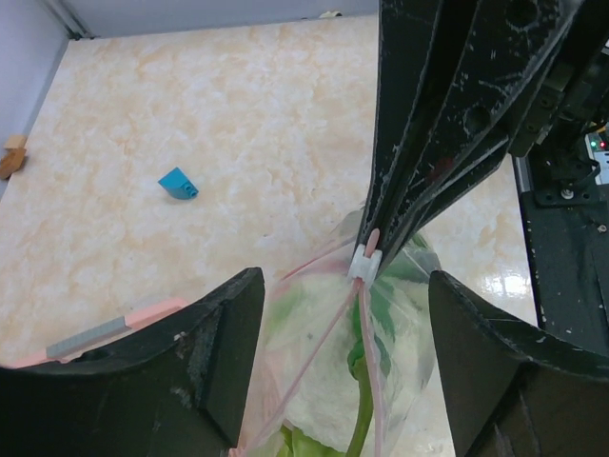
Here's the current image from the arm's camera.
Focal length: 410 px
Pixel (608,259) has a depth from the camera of 40.8 cm.
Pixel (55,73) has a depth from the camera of 74.5 cm.
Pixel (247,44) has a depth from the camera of 66.6 cm.
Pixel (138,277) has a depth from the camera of 52.5 cm.
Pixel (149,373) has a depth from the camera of 6.8 cm.
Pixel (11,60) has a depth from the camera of 68.8 cm.
